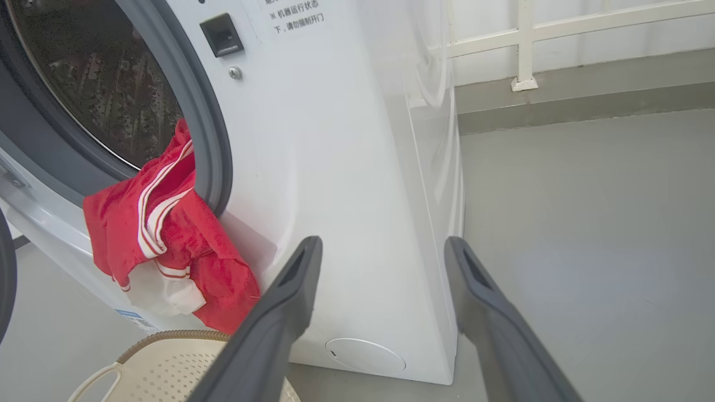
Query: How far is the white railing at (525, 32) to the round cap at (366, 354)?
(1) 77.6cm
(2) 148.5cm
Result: (1)
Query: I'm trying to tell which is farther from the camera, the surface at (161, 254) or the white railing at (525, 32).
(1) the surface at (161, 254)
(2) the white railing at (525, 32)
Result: (2)
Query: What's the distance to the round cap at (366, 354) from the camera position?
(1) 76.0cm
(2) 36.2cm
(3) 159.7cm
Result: (2)
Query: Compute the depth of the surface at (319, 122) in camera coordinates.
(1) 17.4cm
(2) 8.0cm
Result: (1)
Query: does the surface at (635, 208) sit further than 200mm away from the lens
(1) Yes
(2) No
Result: (1)
